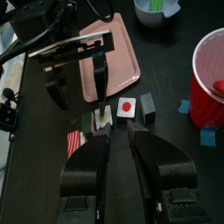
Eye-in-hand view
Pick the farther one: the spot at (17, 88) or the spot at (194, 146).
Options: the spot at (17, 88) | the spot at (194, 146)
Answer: the spot at (17, 88)
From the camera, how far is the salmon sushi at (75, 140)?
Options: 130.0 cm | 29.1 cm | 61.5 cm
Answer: 29.1 cm
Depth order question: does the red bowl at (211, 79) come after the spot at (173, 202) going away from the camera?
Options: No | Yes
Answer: Yes
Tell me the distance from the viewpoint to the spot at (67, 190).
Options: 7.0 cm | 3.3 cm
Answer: 7.0 cm
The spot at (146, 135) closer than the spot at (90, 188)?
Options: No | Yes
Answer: No
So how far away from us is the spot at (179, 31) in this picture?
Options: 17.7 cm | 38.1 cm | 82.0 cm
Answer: 38.1 cm
